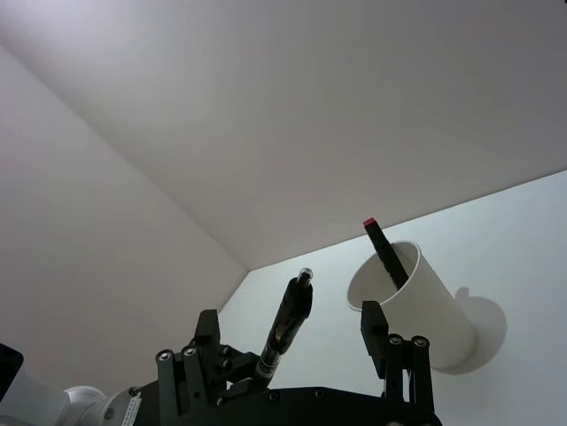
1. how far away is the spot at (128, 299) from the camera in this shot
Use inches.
31.4
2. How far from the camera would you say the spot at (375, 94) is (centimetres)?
47.3
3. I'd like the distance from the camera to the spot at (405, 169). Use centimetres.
53.3
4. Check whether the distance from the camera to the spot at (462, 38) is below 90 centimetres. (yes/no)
Yes
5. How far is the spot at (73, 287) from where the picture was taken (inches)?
29.0
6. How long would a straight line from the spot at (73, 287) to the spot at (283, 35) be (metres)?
0.660
